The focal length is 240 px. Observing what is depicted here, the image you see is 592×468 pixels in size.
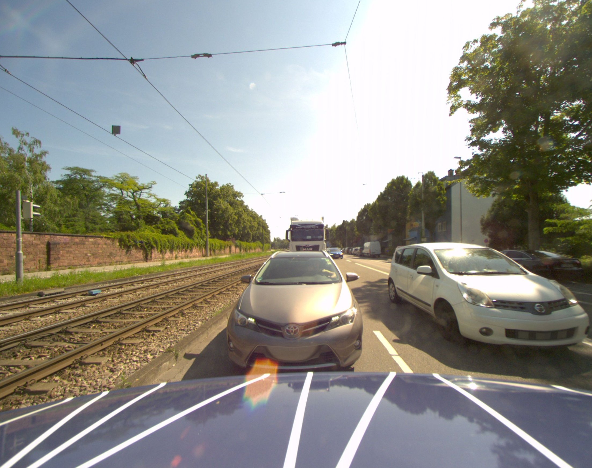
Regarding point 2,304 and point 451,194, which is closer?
point 2,304

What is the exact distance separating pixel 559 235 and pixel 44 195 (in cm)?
4693

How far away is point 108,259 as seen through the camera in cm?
1826

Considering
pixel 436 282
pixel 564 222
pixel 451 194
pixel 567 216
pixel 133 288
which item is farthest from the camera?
pixel 451 194

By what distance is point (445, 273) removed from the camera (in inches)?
209

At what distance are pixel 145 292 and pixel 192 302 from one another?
2.87 meters

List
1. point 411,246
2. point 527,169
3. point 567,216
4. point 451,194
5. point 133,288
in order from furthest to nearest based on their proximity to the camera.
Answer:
point 411,246, point 451,194, point 567,216, point 527,169, point 133,288

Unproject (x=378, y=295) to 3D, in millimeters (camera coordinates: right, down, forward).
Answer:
(2700, 2027, 7680)

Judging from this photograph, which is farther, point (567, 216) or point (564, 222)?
point (567, 216)

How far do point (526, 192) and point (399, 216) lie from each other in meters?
24.8

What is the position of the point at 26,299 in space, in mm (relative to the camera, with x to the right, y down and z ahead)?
(-8072, 1991, 7776)

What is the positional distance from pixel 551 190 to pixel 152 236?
29932 millimetres

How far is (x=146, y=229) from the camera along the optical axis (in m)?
24.7

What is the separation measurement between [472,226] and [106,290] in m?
35.9

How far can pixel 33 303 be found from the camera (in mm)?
7863

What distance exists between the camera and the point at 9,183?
88.2 feet

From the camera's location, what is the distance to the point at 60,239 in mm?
15028

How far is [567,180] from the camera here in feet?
42.5

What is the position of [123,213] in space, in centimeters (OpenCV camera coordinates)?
(-2742, -310, 4129)

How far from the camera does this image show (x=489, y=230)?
2049 cm

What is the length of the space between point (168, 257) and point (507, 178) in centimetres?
2819

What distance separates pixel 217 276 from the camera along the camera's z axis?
569 inches

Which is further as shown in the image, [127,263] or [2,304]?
[127,263]
